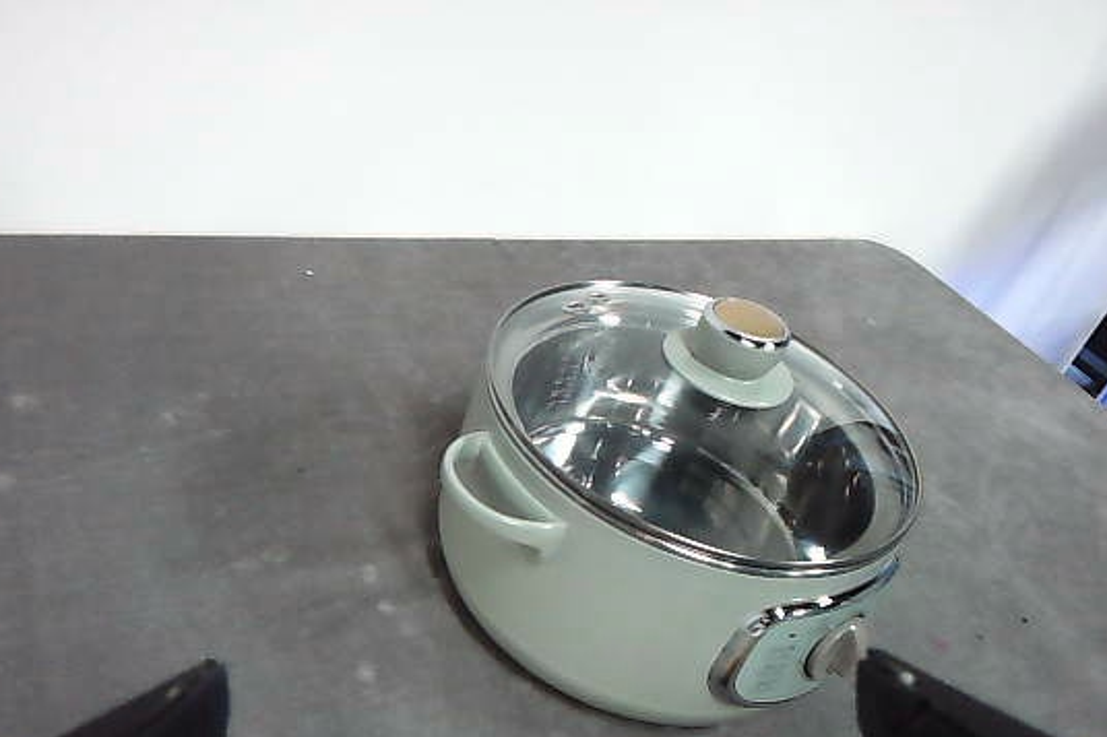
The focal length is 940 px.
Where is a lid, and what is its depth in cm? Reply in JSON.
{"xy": [750, 473], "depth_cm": 59.9}
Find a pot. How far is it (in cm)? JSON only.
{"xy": [682, 500], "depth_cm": 59.0}
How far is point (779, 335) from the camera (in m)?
0.462
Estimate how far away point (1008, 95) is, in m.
1.095
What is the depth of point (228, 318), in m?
0.680
